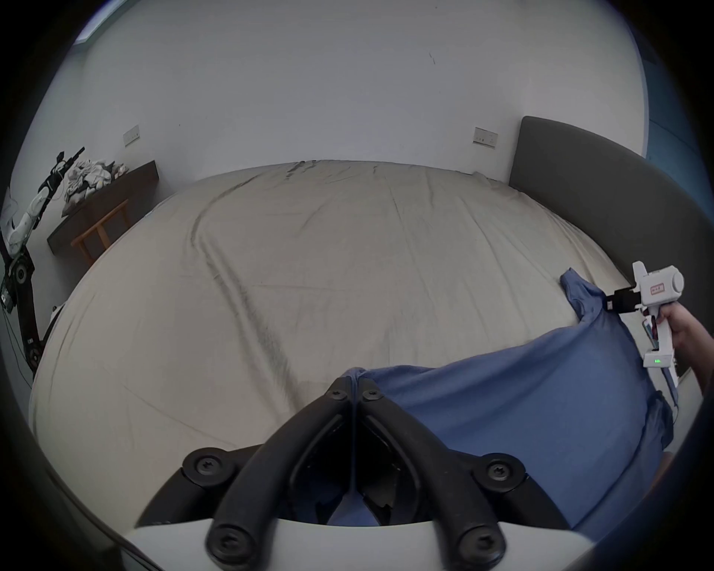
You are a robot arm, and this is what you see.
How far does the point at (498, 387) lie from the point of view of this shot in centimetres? ~17 cm.
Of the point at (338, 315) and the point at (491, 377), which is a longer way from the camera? The point at (338, 315).
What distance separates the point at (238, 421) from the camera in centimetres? ~15 cm.
